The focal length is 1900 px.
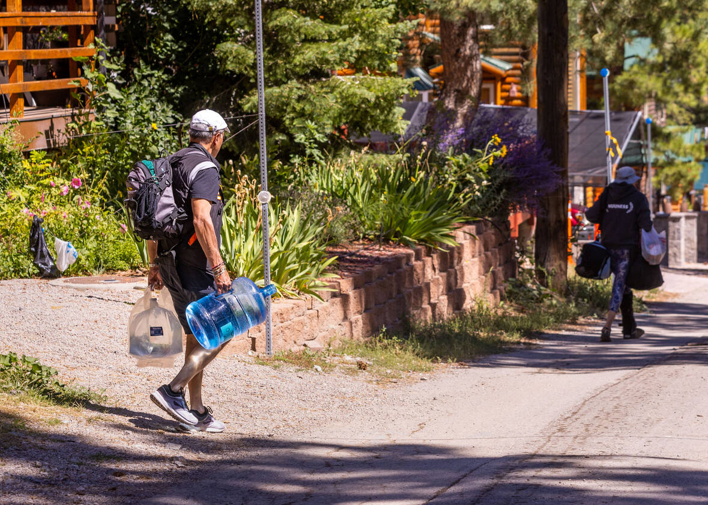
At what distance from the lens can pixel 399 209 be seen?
879 inches

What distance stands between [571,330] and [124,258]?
719 centimetres

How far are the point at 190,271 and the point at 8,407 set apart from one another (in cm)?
127

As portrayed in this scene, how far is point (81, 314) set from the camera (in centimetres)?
1500

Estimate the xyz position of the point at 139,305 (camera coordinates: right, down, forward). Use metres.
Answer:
(-1.29, 0.32, 11.43)

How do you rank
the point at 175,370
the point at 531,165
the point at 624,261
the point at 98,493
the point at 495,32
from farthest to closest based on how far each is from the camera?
the point at 495,32, the point at 531,165, the point at 624,261, the point at 175,370, the point at 98,493

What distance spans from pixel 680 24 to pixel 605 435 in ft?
162

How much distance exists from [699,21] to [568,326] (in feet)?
87.0

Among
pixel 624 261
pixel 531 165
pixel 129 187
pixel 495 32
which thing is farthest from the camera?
pixel 495 32

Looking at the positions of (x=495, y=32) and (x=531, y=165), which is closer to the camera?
(x=531, y=165)

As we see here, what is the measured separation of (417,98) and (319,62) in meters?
29.3

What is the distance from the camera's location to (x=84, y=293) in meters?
16.2

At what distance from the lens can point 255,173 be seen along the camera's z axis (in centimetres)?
2261

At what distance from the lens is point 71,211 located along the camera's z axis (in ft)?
62.2

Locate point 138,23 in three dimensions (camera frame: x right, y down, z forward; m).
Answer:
(-2.92, -3.10, 25.79)

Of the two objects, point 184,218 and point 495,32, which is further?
point 495,32

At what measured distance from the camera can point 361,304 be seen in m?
18.7

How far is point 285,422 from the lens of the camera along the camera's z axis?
12492 millimetres

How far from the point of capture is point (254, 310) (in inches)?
442

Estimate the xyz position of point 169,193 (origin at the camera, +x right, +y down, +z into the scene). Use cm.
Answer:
(-103, -33, 1061)

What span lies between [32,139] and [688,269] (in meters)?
26.1

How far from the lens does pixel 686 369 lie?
53.7 ft

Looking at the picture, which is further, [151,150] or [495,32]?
[495,32]
